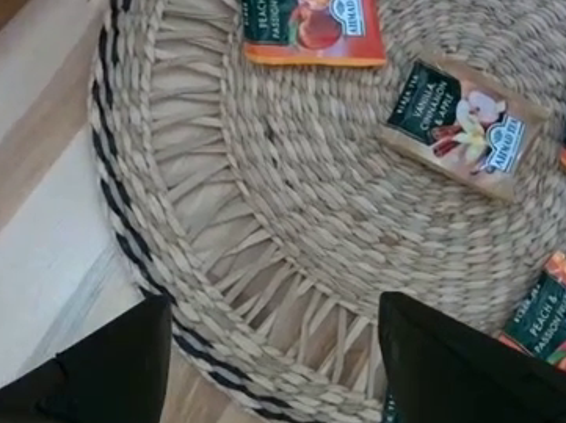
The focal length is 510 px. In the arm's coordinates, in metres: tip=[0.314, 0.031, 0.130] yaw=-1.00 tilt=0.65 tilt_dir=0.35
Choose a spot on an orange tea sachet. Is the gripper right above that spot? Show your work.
Orange tea sachet: pixel (311, 19)
Going straight down, the gripper lands at: (209, 350)
Error right in the picture ≈ 0.048 m
Error up in the picture ≈ 0.165 m
Picture right, in the arm's axes = (cos(yaw), sin(yaw)) = (cos(-1.00), sin(-1.00)) = (0.540, -0.841)
Picture up, in the arm's axes = (-sin(yaw), cos(yaw)) = (0.841, 0.540)
Move = error right · picture right + error up · picture up = 0.048 · (0.540, -0.841) + 0.165 · (0.841, 0.540) = (0.165, 0.049) m
Goal = tip + move = (0.314, 0.031) + (0.165, 0.049) = (0.479, 0.080) m
Length of the move = √(0.165² + 0.049²) = 0.172 m
Lined up (within 0.02 m)? 0.172 ≥ 0.02, so no
